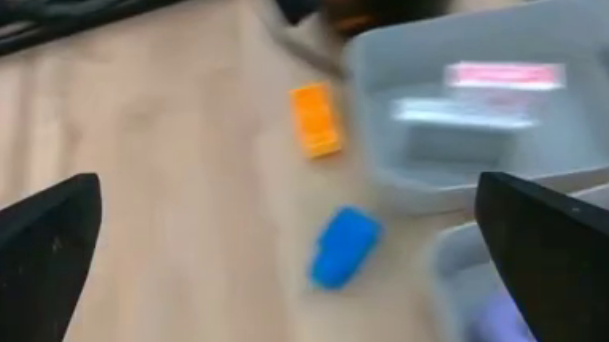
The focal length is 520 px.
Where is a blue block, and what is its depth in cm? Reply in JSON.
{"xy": [350, 236], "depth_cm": 38.2}
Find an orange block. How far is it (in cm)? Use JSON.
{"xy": [318, 131], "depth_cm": 45.3}
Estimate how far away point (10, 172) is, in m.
0.534
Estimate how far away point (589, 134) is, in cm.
41.0
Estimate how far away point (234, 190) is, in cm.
46.1
